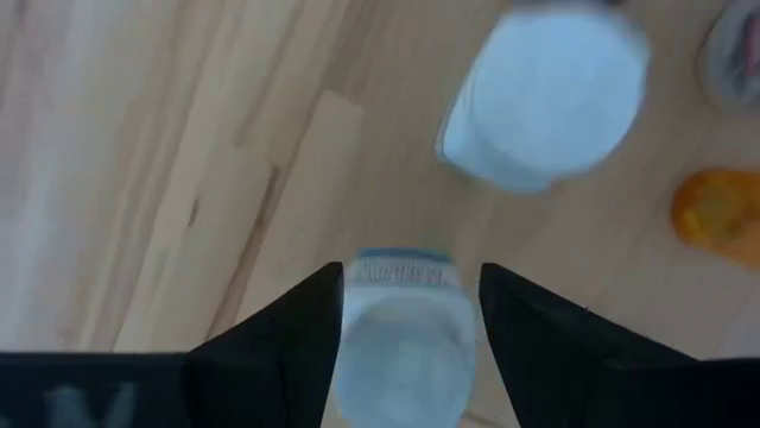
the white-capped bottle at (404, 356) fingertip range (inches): 0.9
